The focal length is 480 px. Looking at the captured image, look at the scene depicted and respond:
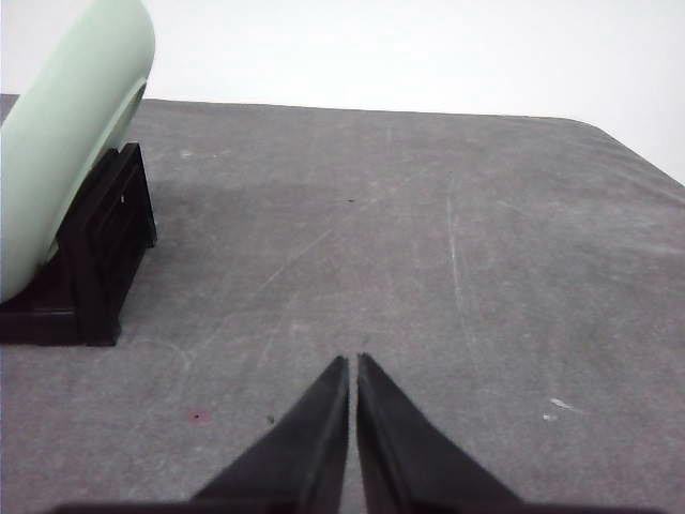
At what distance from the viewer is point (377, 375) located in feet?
0.365

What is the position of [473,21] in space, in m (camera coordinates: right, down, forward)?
(0.162, -0.310, 0.647)

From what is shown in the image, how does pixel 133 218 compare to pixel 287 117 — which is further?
pixel 287 117

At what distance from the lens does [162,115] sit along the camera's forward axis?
0.615m

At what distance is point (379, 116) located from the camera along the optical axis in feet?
2.240

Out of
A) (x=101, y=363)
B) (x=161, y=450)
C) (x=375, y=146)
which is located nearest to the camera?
(x=161, y=450)

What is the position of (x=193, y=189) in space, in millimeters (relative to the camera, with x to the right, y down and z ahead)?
(-148, -62, 453)

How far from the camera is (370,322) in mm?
312

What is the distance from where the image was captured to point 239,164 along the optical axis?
506 mm

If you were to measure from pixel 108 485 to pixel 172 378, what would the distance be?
0.063 meters

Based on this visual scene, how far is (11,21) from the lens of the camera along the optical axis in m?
0.607

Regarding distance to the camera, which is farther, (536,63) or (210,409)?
(536,63)

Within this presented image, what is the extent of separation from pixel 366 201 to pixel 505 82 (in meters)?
0.367

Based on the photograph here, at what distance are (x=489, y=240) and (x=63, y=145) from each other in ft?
1.038

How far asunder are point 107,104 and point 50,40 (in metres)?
0.526

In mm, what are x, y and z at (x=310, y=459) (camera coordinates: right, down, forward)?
(-6, 32, 76)

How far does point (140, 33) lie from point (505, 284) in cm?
28.1

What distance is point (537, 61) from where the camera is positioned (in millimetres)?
677

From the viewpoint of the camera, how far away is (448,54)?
66.6cm

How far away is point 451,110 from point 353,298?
1.543ft

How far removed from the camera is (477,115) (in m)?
0.717

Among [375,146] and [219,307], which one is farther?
[375,146]

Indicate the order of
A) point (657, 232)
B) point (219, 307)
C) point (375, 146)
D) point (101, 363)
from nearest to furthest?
point (101, 363) → point (219, 307) → point (657, 232) → point (375, 146)
